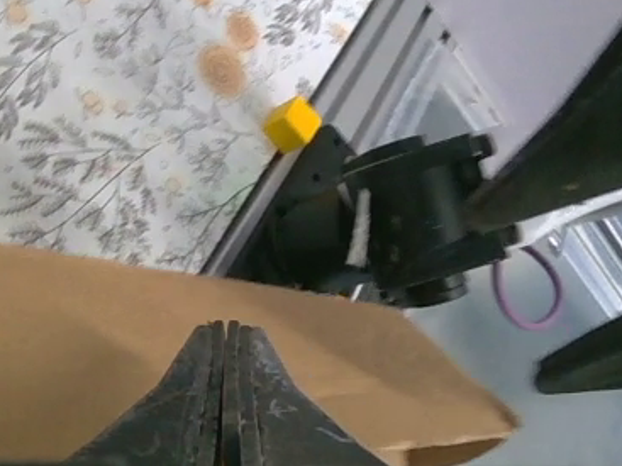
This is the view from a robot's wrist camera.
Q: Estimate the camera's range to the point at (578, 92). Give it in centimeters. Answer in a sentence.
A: The camera is separated from the point at (578, 92) by 19.3 cm.
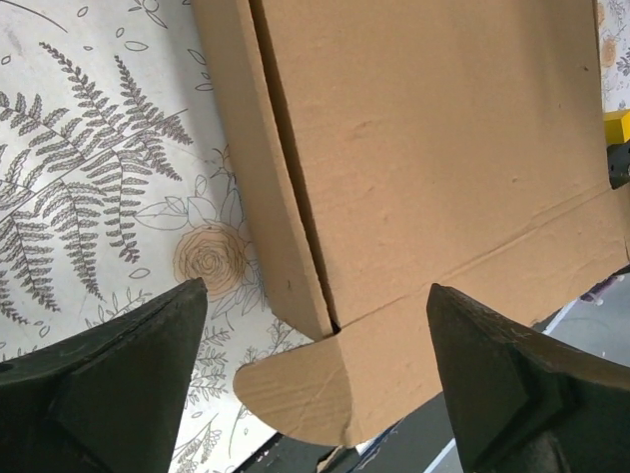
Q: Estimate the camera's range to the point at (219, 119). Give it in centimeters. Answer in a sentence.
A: The camera is separated from the point at (219, 119) by 22.1 cm.
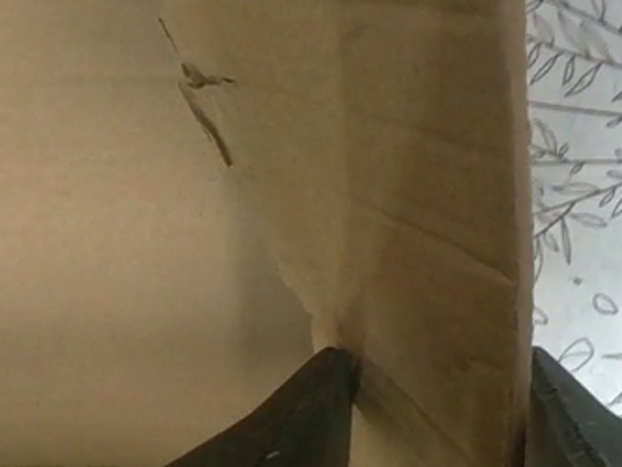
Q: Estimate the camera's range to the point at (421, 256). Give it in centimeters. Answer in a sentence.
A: The camera is separated from the point at (421, 256) by 11.9 cm.
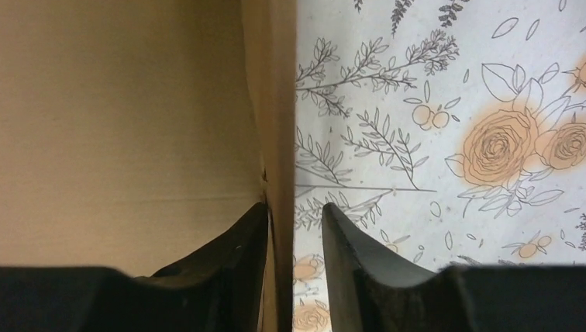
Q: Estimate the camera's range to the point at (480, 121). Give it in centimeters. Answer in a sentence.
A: The camera is separated from the point at (480, 121) by 15.9 cm.
